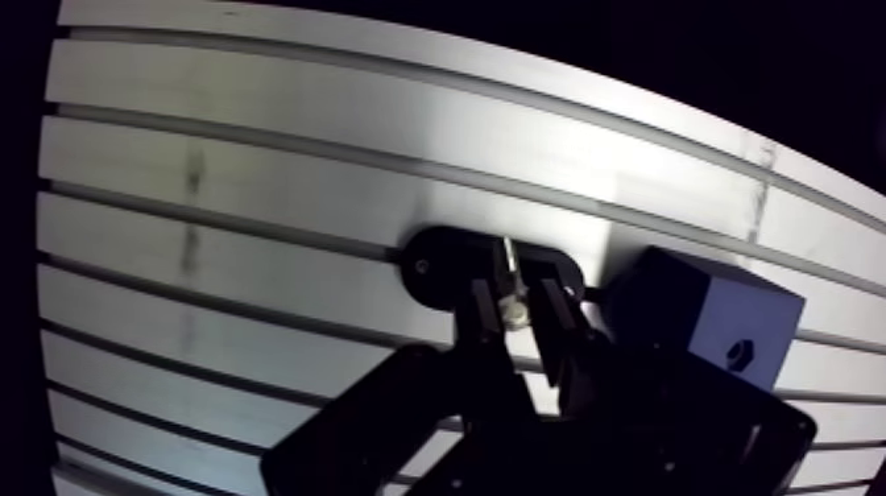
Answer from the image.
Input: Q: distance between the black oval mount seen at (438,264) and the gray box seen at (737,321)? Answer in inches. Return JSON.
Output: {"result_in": 6.3}
